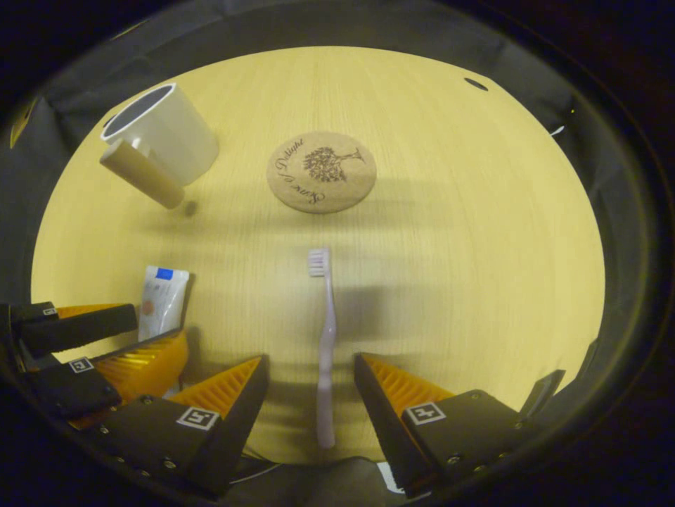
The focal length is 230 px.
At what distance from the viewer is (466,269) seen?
153mm

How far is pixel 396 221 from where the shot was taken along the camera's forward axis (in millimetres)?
160

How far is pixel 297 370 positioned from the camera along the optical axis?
13.1 cm

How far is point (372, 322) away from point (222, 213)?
0.468 feet

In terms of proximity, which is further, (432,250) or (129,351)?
(432,250)

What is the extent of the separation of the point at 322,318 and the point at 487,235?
15.4 centimetres

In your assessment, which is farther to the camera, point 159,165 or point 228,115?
point 228,115

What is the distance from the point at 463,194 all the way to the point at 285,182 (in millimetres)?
149

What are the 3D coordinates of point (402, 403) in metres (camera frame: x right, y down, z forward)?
(0.032, 0.075, 0.078)

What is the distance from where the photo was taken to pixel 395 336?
0.14 meters

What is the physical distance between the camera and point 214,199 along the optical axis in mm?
160

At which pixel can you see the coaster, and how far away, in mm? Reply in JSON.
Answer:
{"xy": [320, 171], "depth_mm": 164}

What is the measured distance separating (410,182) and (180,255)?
0.20 meters

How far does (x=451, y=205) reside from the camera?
0.17 meters

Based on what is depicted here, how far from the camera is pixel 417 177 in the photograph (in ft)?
0.56

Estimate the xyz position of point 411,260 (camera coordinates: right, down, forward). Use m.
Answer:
(0.052, 0.005, 0.153)

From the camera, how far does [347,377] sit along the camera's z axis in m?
0.13

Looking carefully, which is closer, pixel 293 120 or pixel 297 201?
pixel 297 201
